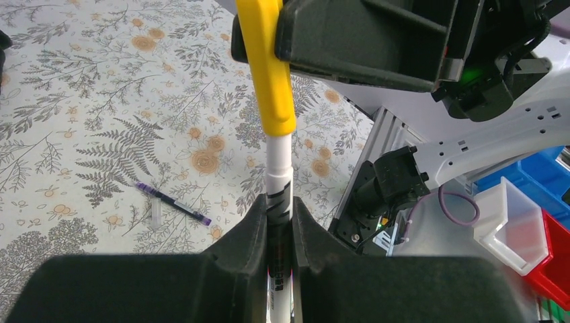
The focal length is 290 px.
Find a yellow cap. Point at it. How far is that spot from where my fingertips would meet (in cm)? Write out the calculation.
Where the fingertips would meet: pixel (282, 201), depth ≈ 14.9 cm
Yellow cap: pixel (277, 84), depth ≈ 8.1 cm
Ahead = object depth - fingertip depth = 8.1 - 14.9 = -6.8 cm
Right of the fingertips ≈ 0.0 cm
Down from the fingertips ≈ -4.1 cm
Total distance = √(ahead² + right² + down²) = √((-6.8)² + 0.0² + (-4.1)²) = 7.9 cm
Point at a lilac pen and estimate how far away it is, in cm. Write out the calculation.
Pixel: (141, 185)
Opposite edges: (136, 183), (210, 223)
Size in the image = √((210 - 136)² + (223 - 183)²) = 84 px
Physical size ≈ 11.6 cm
Depth = focal length · physical size / size in the image = 290 · 11.6 / 84 = 40.0 cm
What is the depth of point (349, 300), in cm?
3.4
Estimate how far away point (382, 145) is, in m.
0.680
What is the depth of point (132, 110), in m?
0.458
